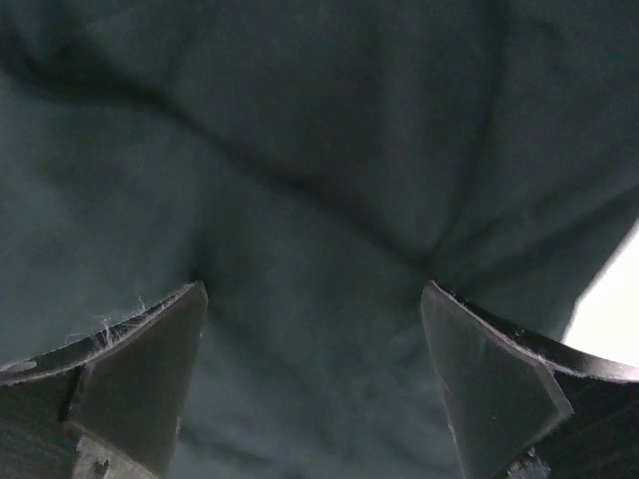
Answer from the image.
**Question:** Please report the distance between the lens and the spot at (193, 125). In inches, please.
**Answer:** Roughly 5.1in.

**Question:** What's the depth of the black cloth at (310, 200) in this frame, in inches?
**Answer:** Roughly 5.4in.

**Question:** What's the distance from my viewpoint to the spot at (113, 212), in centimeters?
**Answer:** 14.0cm, roughly.

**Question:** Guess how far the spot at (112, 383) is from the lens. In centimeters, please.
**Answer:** Estimated at 8.2cm.

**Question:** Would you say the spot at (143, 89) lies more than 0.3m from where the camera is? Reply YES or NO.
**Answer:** NO.

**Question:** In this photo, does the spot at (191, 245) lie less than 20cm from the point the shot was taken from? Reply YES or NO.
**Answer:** YES.

